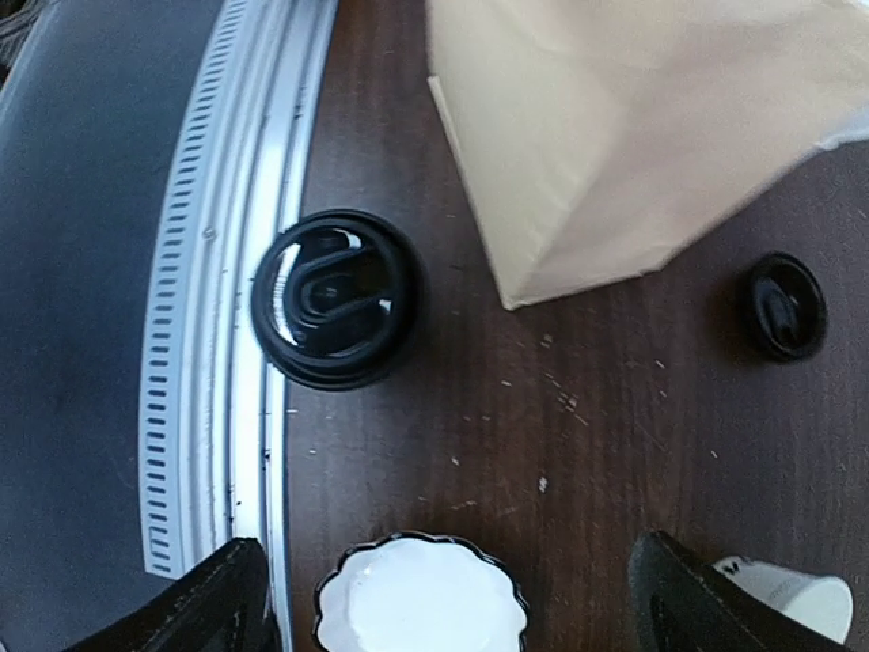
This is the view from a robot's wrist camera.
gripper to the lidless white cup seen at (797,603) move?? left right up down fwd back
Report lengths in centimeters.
right by 21.6cm; down by 14.4cm; forward by 3.9cm
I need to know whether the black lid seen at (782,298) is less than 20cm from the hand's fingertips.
no
